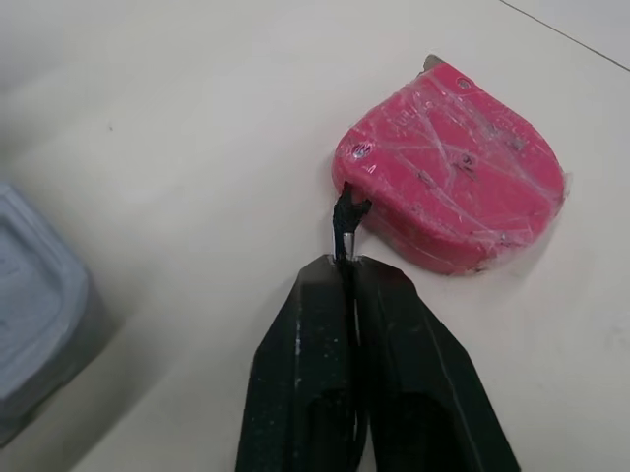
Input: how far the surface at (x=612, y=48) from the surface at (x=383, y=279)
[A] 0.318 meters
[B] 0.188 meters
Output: B
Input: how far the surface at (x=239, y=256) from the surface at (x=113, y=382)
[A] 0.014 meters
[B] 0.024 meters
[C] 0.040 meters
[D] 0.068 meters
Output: C
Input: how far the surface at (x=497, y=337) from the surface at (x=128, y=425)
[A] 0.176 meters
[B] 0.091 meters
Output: B
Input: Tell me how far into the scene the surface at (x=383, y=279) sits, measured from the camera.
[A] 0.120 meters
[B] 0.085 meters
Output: B
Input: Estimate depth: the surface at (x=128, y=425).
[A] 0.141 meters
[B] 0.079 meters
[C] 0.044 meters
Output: B
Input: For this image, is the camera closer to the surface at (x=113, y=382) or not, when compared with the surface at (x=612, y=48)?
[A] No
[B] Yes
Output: B
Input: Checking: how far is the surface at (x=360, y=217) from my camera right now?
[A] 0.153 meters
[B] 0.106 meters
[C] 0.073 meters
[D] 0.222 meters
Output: B
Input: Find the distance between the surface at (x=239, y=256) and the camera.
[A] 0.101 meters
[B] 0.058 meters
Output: A
